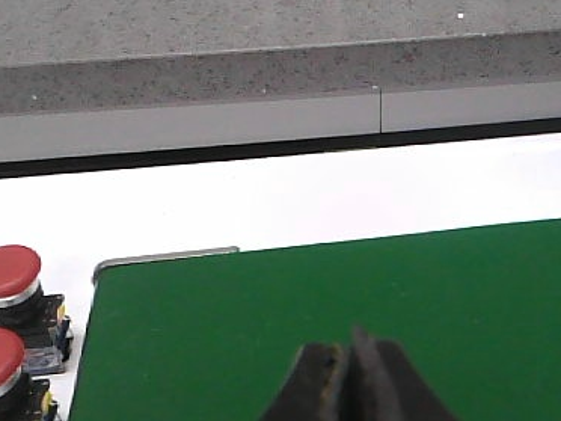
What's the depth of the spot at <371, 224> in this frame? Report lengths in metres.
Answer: 0.524 m
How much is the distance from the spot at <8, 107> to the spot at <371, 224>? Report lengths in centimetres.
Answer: 28.1 cm
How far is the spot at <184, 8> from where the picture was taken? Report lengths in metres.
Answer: 0.598 m
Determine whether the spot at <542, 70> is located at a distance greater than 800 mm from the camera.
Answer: No
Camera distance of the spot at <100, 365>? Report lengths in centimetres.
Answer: 36.0 cm
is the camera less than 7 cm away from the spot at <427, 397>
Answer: No
